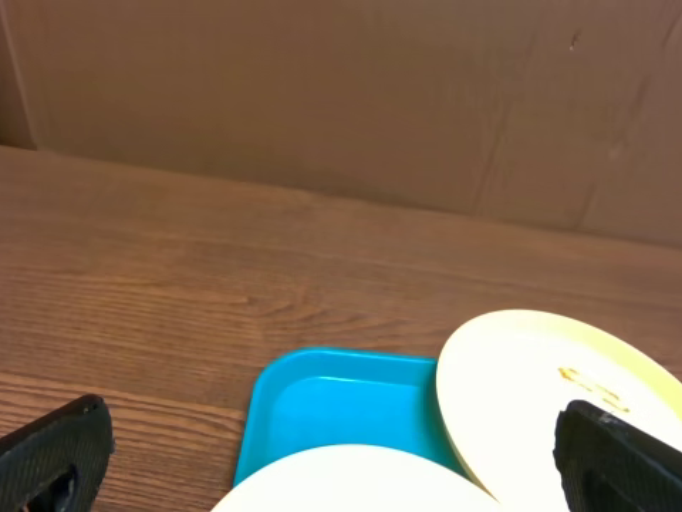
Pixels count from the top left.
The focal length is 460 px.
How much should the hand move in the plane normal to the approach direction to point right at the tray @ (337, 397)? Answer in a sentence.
Move 2 mm right and 152 mm down.
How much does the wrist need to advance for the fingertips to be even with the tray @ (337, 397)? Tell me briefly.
Roughly 170 mm ahead of the tips.
